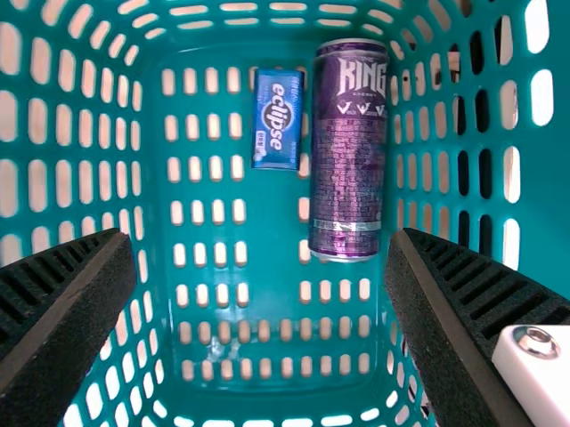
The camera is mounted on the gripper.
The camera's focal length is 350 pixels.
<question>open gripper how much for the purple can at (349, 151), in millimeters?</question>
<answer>54 mm.</answer>
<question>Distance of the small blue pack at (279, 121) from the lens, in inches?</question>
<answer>10.8 in.</answer>
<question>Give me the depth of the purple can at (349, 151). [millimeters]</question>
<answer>247 mm.</answer>
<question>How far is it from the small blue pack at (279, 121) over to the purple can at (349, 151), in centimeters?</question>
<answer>6.4 cm.</answer>
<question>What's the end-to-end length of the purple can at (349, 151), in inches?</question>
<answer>6.2 in.</answer>
